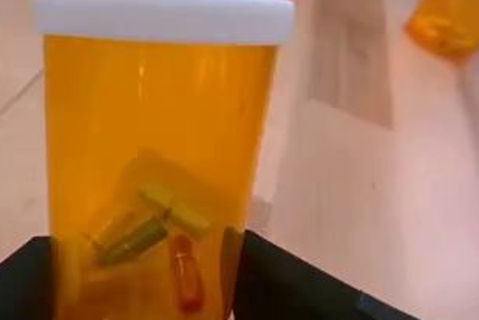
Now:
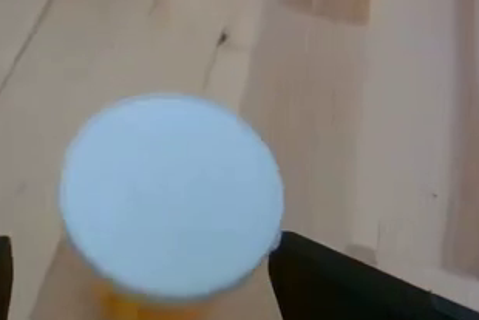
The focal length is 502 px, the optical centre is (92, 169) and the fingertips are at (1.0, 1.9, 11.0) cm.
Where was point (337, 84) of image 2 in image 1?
[373, 175]
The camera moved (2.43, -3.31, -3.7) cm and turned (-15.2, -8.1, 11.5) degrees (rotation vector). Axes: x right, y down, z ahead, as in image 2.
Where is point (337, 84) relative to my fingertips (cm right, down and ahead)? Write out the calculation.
Same point in image 1: (373, 175)
Lens distortion: small
Corrected for the turn = (373, 175) rotated by (15.2, 8.1, -11.5) degrees = (473, -41)
Shift in x = 473 - 337 = 136 px
Pixels from centre = 473 - 92 = 381 px
Depth = (focal length * move right - pixels from centre * move ahead) / shift = (502 * 2.43 - 381 * (-3.7)) / 136 = (1219.86 - (-1409.7)) / 136 = 2629.56 / 136 = 19.3 cm
Right of the camera = (x - centre x) * depth / focal length = (337 - 92) * 19.3 / 502 = 9.4 cm
Down from the camera = (y - centre y) * depth / focal length = (84 - 169) * 19.3 / 502 = -3.3 cm
From the fingertips = (right, down, depth) - fingertips = (9.4, -3.3, 19.3) - (1.0, 1.9, 11.0) = (8.4, -5.2, 8.3) cm
Would the fingertips close on that exact spot? no
